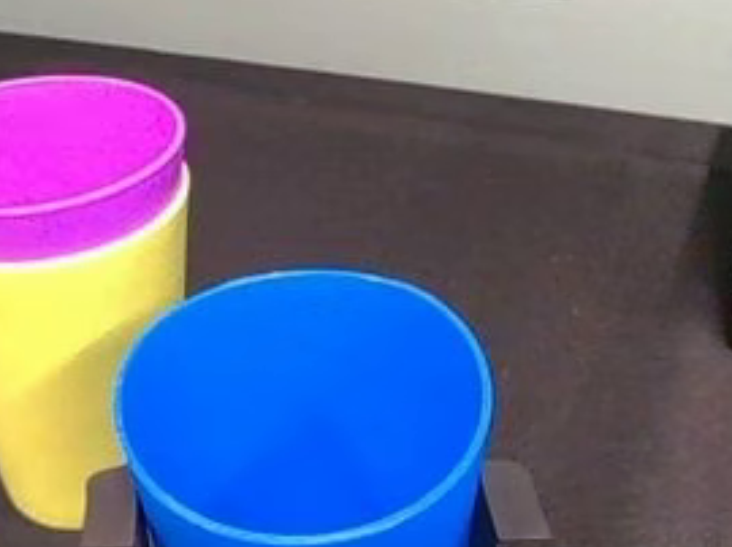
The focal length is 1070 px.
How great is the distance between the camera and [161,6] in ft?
2.636

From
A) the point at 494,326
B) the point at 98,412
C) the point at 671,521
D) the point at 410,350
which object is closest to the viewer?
the point at 410,350

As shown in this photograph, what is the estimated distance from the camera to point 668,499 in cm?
26.4

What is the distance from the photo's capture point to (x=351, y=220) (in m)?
0.372

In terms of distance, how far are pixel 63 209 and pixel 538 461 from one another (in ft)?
0.466

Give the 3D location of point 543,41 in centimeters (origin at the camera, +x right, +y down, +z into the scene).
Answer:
(11.3, -15.0, 71.2)

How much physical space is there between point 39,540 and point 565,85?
21.71 inches

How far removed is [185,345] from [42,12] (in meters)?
0.735

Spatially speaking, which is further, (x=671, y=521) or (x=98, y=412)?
(x=671, y=521)

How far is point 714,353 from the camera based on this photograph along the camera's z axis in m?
0.311

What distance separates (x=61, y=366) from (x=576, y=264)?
7.46 inches

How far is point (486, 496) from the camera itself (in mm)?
177

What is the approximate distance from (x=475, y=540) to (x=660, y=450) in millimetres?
114

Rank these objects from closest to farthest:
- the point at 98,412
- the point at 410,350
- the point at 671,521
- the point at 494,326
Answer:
the point at 410,350, the point at 98,412, the point at 671,521, the point at 494,326

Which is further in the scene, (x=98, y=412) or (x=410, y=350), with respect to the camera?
(x=98, y=412)

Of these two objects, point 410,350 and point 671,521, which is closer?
point 410,350

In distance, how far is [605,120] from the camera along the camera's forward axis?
435 mm

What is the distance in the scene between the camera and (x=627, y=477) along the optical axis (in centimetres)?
27.0

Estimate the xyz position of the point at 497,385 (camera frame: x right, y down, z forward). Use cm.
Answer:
(3.5, 3.1, 30.0)

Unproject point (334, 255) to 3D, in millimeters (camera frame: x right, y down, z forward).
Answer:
(-11, -6, 352)

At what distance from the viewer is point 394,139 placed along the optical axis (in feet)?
1.380

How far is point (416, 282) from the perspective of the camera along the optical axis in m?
0.340

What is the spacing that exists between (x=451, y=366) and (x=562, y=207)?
0.205 m
